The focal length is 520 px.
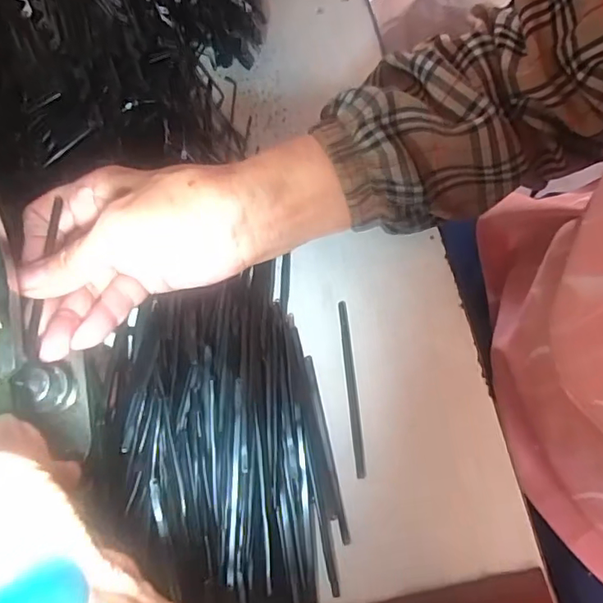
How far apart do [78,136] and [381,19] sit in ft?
1.873

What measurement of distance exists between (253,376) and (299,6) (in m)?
0.290

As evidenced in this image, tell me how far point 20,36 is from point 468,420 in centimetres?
35.3

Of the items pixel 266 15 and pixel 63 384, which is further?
pixel 266 15

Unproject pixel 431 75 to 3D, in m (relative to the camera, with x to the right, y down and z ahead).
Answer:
(0.073, -0.126, 0.270)

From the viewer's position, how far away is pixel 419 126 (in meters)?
0.276

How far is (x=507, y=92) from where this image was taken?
0.274 meters

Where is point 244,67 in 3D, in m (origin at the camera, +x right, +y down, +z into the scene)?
(-0.041, -0.178, 0.378)

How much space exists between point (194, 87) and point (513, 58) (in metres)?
0.223

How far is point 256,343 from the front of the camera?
31.4 centimetres

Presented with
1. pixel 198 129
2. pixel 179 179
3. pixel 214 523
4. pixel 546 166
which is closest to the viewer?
pixel 179 179

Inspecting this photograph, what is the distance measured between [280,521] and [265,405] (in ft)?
0.192

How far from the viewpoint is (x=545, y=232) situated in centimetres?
40.2

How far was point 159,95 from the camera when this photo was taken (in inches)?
14.11

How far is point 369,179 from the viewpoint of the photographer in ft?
0.926

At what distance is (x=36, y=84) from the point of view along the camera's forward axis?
12.92 inches

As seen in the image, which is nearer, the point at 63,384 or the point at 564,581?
the point at 63,384

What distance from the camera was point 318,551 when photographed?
284mm

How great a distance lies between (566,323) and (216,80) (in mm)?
295

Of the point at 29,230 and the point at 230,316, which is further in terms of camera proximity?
the point at 230,316

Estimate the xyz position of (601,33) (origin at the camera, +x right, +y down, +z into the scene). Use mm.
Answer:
(146, -131, 227)

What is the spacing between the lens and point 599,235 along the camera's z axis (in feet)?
0.793

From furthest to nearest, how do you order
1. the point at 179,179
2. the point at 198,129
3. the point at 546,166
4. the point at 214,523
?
1. the point at 198,129
2. the point at 546,166
3. the point at 214,523
4. the point at 179,179
